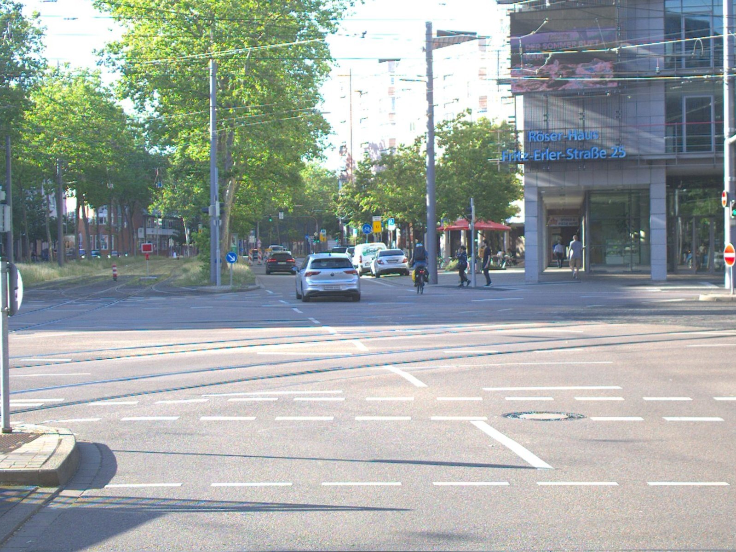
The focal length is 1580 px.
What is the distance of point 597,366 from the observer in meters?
19.9

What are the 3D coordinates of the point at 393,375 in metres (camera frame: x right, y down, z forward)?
(0.30, 1.20, 19.08)

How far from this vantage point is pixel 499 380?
18.2 m

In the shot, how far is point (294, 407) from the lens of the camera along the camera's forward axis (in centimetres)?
1547

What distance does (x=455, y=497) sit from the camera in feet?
32.1

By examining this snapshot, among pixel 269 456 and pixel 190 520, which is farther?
pixel 269 456

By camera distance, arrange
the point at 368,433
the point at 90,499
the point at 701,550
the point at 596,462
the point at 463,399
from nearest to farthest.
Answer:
the point at 701,550 → the point at 90,499 → the point at 596,462 → the point at 368,433 → the point at 463,399

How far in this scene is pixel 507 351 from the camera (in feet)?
77.1

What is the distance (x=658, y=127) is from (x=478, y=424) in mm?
50581

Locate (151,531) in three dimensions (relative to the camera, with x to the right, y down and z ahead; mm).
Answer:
(-1187, 1390, 8629)

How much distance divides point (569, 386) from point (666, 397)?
4.76ft

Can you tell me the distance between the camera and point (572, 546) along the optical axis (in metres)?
8.24

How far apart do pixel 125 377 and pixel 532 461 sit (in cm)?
888

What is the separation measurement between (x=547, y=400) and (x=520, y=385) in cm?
178

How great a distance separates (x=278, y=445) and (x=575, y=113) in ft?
174

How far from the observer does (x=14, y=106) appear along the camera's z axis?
232 ft

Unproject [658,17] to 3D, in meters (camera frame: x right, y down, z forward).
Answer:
(11.54, -10.23, 62.73)

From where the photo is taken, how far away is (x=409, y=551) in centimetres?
813

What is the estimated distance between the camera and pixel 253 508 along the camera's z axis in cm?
930

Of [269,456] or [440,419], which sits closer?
[269,456]

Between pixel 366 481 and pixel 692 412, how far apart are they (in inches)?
207

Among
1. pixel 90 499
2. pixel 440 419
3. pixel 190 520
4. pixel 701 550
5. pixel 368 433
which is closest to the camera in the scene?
pixel 701 550

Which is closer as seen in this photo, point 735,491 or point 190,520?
point 190,520
